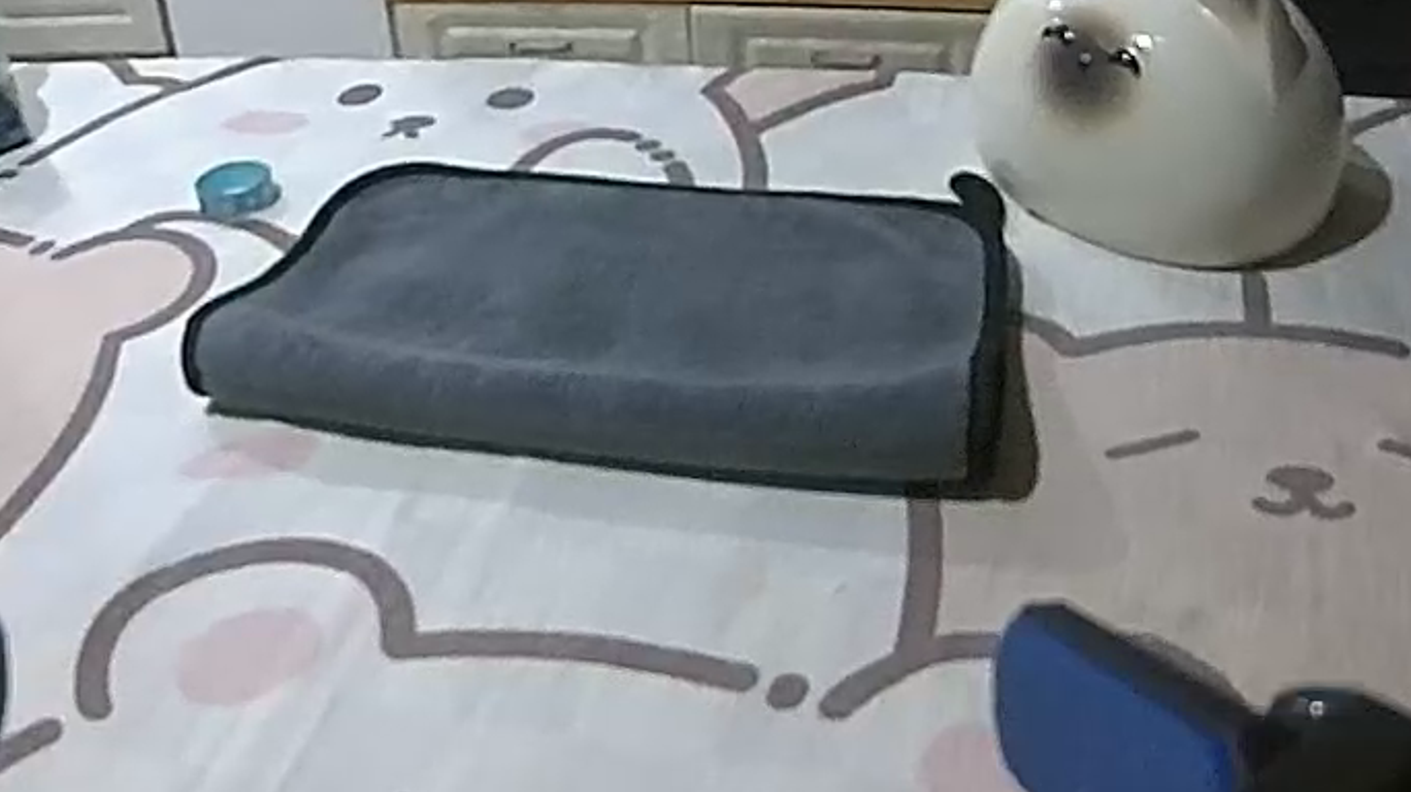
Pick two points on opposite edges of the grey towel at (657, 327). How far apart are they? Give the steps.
True size ≈ 30.5 cm
Edge pixels: (197, 317), (1012, 336)
Size in pixels = sqrt((1012 - 197)^2 + (336 - 317)^2) = 815 px
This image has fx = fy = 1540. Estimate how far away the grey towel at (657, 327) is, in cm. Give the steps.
Distance = focal length * true size / size in pixels = 1540 * 30.5 / 815 = 57.6 cm
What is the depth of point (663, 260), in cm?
62.8
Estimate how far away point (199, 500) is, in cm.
54.0
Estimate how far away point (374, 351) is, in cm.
56.1
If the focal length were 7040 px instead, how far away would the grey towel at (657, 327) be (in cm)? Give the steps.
Distance = focal length * true size / size in pixels = 7040 * 30.5 / 815 = 263.5 cm
